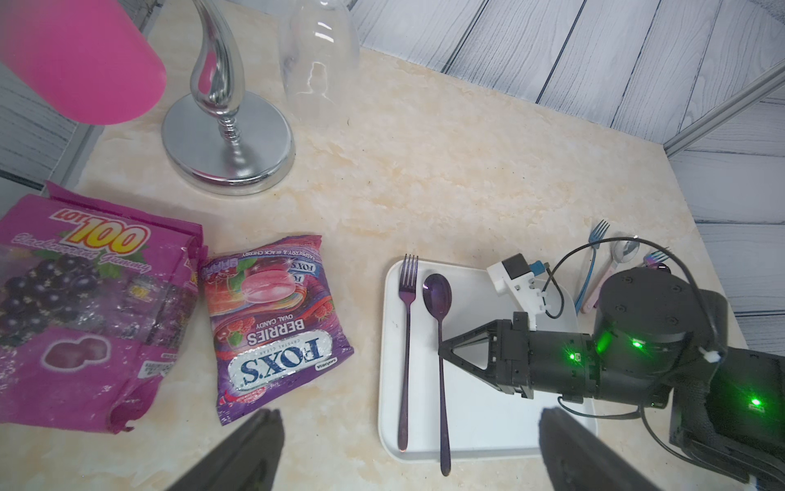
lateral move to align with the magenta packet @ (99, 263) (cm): left 25
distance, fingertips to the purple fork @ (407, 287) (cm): 26
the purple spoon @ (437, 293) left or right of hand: right
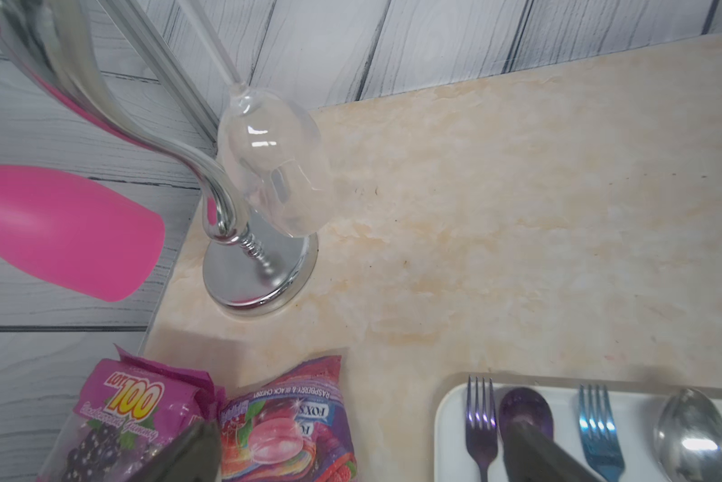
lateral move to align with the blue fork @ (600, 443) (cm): right 18
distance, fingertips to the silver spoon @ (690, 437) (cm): 25
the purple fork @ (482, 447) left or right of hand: right
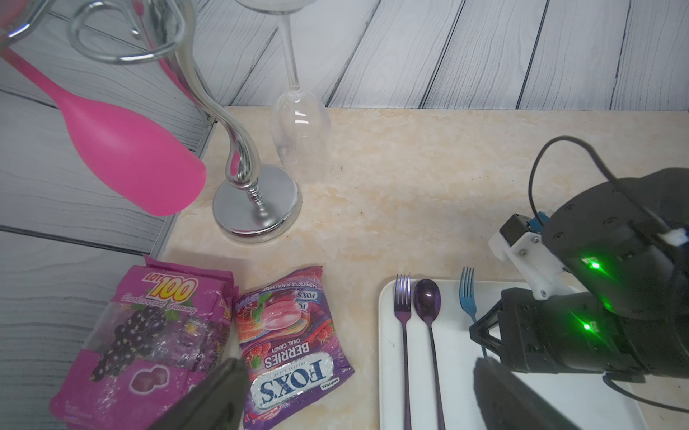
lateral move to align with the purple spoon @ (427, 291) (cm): right 10
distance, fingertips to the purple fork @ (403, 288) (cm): 26
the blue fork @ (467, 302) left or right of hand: right
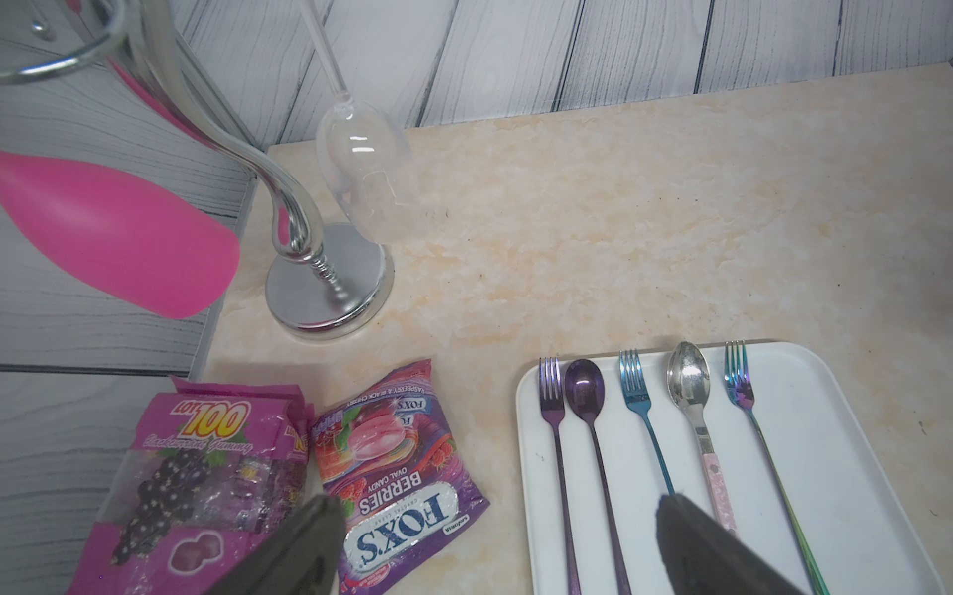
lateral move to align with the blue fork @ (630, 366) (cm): right 14
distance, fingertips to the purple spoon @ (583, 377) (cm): 24
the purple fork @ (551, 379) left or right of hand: right
